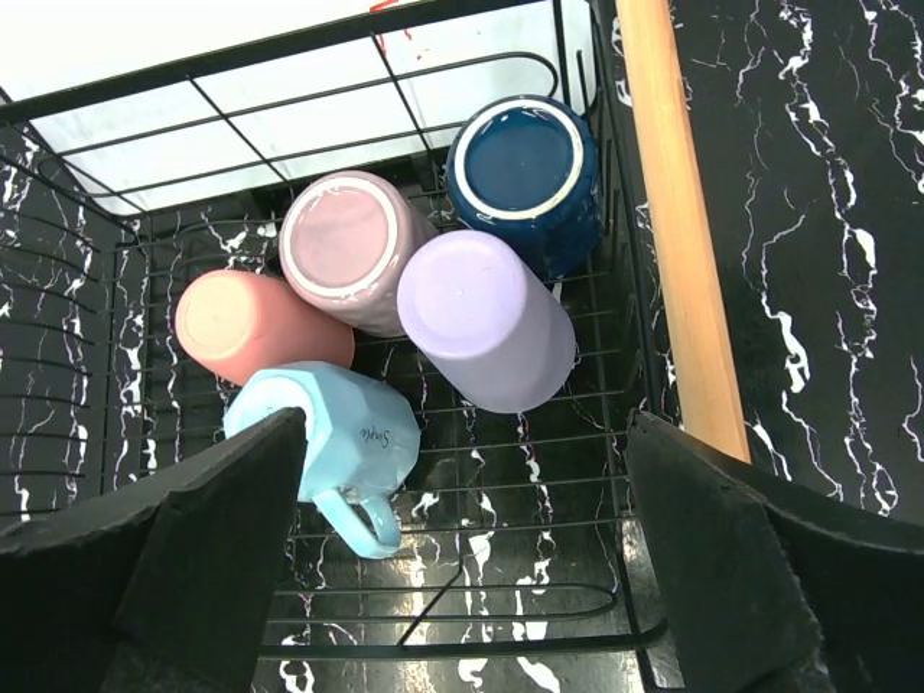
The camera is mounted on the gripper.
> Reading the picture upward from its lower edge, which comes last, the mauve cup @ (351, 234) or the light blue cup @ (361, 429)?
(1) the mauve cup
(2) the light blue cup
(1) the mauve cup
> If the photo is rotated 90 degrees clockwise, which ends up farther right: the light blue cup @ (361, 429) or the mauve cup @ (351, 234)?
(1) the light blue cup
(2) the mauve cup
(2) the mauve cup
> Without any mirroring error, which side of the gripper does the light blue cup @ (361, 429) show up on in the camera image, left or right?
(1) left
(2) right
(1) left
